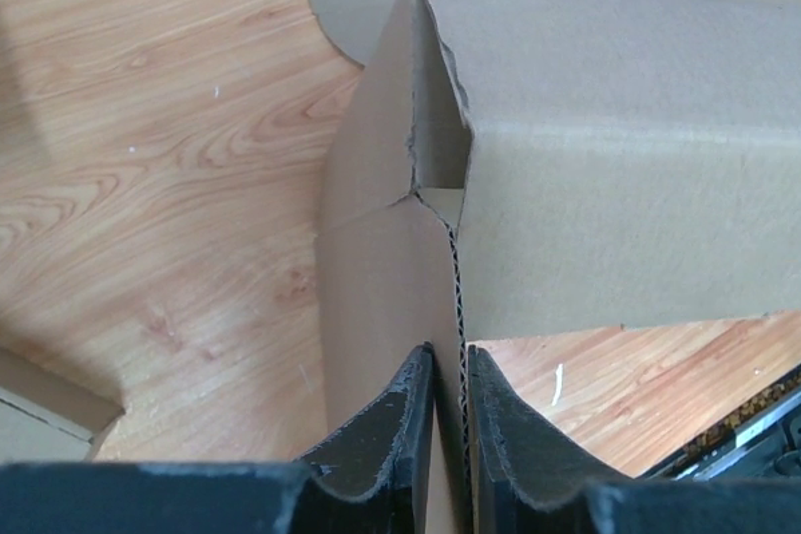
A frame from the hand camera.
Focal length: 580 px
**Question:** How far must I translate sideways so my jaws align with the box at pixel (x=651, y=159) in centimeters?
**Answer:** 4.7 right

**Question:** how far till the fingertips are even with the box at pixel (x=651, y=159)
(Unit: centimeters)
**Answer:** 2.7

